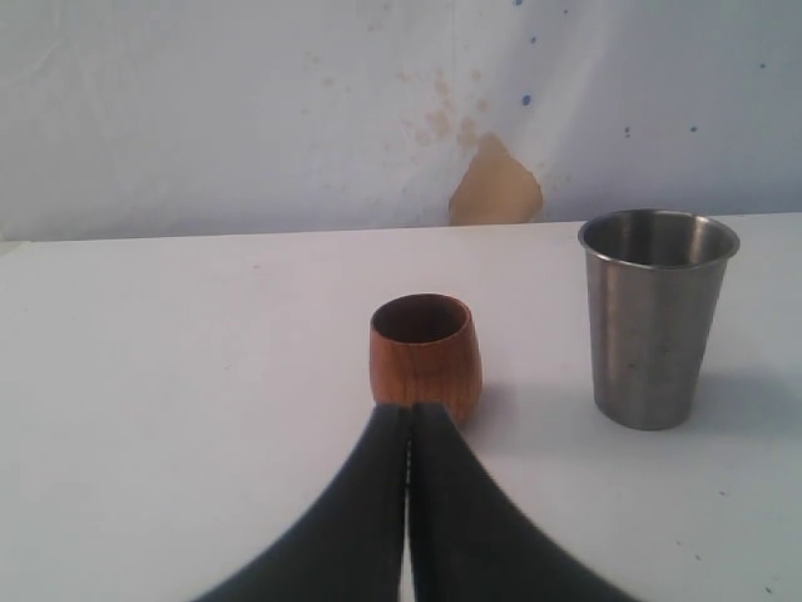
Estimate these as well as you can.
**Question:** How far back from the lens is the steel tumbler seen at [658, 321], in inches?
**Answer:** 13.9 inches

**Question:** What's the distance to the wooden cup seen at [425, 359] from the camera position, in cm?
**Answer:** 38.3 centimeters

